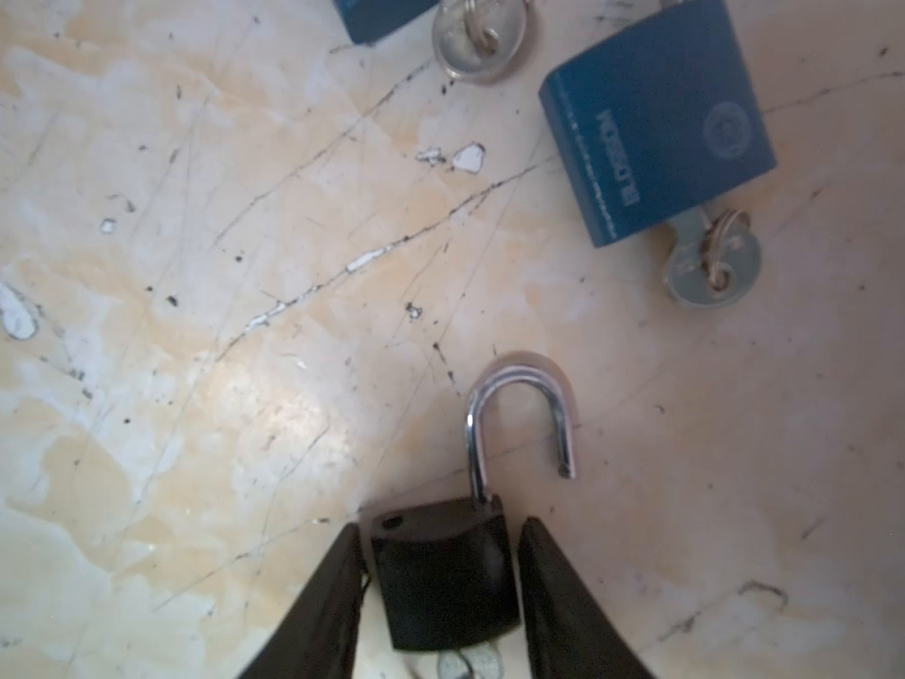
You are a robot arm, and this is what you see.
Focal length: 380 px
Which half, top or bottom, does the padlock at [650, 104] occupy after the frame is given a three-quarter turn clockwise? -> top
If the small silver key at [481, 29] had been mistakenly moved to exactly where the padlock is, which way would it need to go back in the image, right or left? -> left
